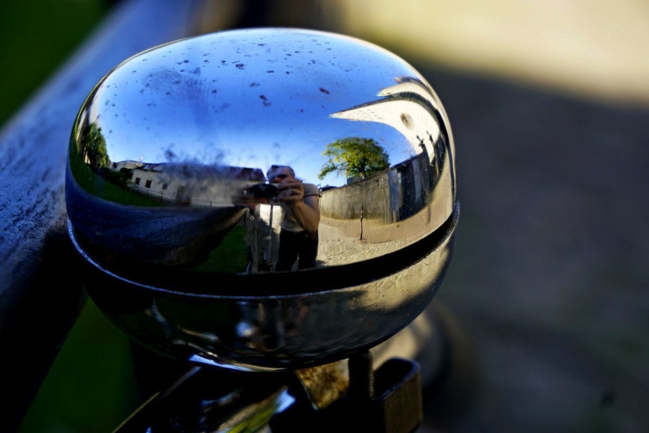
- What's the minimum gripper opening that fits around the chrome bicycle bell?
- approximately 0.06 m
